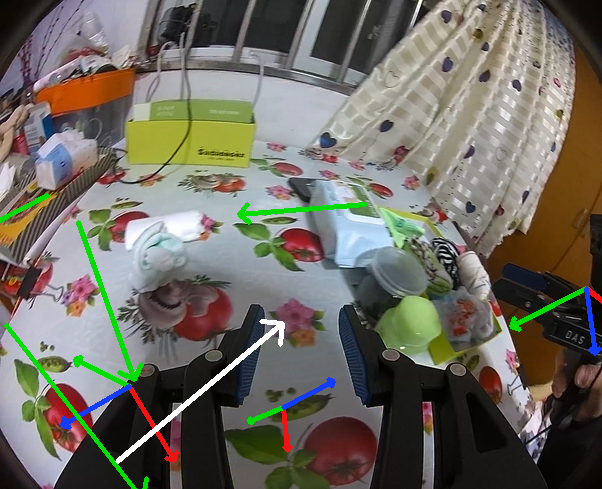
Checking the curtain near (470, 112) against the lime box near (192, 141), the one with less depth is the lime box.
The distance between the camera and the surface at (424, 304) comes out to 0.202 m.
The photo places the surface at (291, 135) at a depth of 0.581 m.
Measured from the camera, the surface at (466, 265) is 0.295 m away.
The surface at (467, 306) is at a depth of 0.220 m.
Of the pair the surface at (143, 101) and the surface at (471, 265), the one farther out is the surface at (143, 101).
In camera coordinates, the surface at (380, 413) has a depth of 0.169 m.
